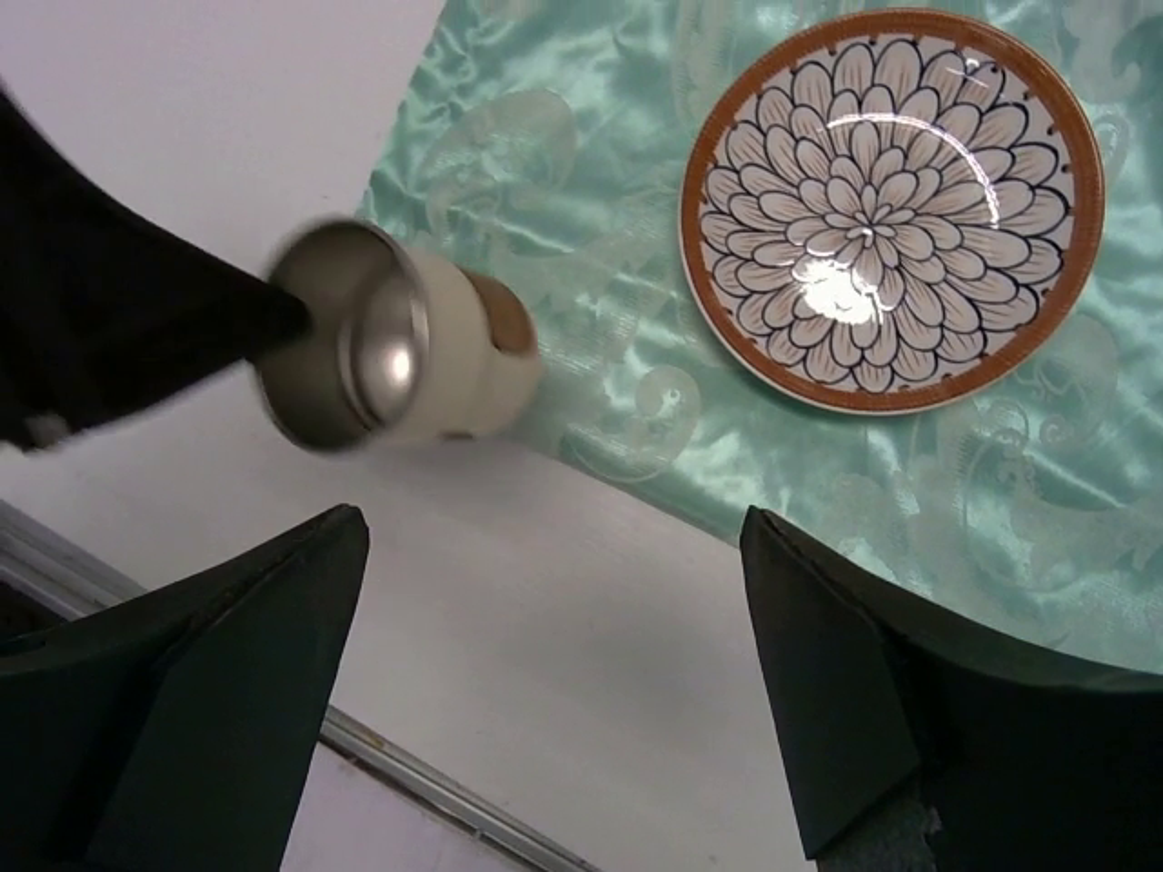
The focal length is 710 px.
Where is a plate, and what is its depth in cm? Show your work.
Pixel: (891, 231)
Opposite edges: (682, 212), (1102, 212)
Span in the image = 1102 - 682 = 420 px
Actual span ≈ 20.5 cm
Distance from the camera = focal length × actual span / span in the image = 710 × 20.5 / 420 = 34.7 cm
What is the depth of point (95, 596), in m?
0.497
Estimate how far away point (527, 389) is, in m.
0.291
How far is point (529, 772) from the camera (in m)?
0.439
